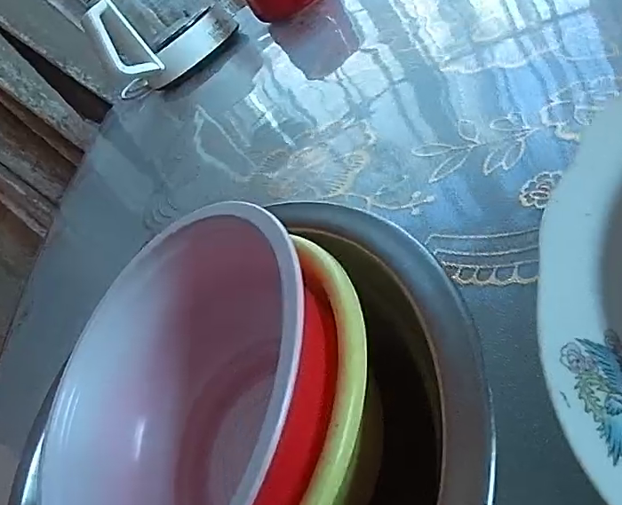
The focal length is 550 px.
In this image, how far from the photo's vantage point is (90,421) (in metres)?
0.17

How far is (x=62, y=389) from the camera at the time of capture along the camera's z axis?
0.551ft

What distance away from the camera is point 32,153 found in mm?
1154

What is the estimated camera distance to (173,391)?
0.18 metres

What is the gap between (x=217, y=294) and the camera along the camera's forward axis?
17.0cm

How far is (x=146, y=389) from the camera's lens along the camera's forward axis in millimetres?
177

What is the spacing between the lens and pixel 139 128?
2.048 feet

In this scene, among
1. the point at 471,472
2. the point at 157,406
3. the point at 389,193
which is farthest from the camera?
the point at 389,193

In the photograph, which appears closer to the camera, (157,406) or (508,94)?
(157,406)

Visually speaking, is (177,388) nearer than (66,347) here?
Yes

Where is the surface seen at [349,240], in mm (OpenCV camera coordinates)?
(10, -3, 143)

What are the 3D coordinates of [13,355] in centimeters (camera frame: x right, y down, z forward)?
(-26.3, 7.2, 42.5)

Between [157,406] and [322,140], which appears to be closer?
[157,406]

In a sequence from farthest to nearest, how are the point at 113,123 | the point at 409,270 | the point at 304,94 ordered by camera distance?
the point at 113,123 > the point at 304,94 > the point at 409,270

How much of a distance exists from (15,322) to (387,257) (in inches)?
18.22

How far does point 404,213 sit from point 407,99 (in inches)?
3.94

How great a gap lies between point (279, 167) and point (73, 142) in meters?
0.88

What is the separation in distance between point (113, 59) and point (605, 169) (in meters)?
0.57

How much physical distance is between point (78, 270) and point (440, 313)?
39.2 centimetres

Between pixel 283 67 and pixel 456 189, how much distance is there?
0.948 ft

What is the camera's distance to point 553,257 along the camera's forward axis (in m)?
0.12

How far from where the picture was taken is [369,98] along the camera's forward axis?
327mm

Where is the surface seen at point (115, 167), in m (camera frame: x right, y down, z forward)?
(-0.215, -0.103, 0.575)
